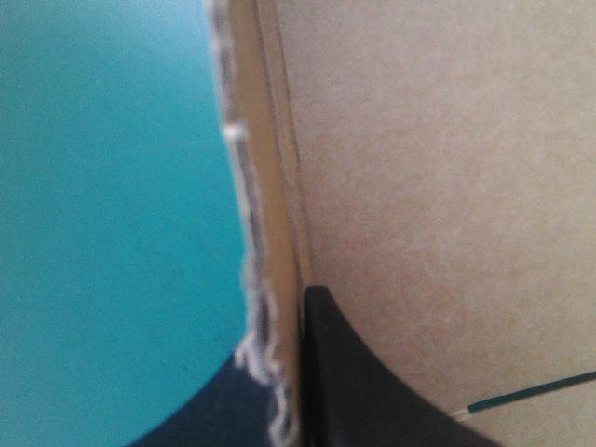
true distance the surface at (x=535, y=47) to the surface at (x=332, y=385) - 19.8 cm
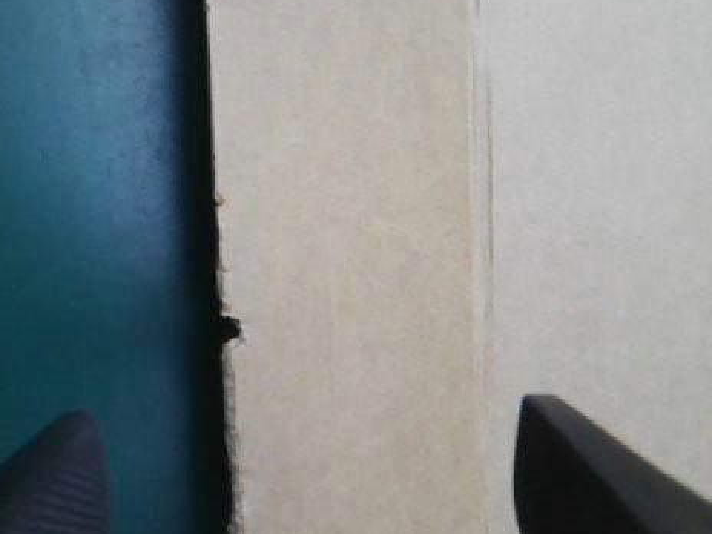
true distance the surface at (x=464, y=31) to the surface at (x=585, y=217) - 7.7 cm
